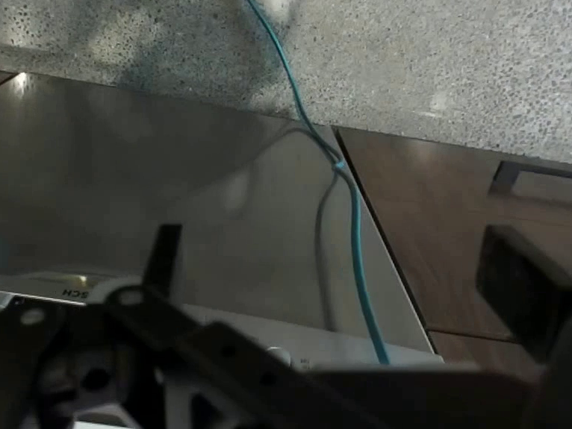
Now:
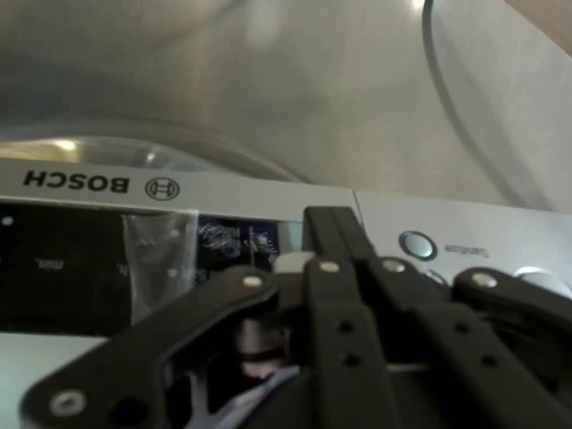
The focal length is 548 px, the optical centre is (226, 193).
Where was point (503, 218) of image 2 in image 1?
[276, 326]
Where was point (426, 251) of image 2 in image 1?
hidden
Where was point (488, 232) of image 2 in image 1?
[265, 331]
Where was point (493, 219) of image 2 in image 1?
[271, 326]
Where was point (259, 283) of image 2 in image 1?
on the gripper
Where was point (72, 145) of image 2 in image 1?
[85, 279]
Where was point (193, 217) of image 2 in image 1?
hidden
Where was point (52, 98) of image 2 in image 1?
[78, 254]
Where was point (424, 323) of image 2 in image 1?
on the gripper
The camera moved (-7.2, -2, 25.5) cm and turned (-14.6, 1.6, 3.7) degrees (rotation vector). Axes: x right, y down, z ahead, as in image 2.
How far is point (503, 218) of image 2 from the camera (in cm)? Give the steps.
In image 1: (276, 326)
Lens distortion: small
With the camera's turn undone = (276, 326) rotated by (14.6, -1.6, -3.7) degrees = (263, 181)
Shift in x = 263 - 503 = -240 px
Pixels from centre = 263 - 226 = 37 px
Depth = (focal length · move right - pixels from centre · move ahead) / shift = (548 · (-7.2) - 37 · 25.5) / (-240) = (-3945.6 - 943.5) / (-240) = -4889.1 / (-240) = 20.4 cm
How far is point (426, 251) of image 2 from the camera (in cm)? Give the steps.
In image 1: hidden, so can't triangulate
Estimated depth ≈ 18.5 cm
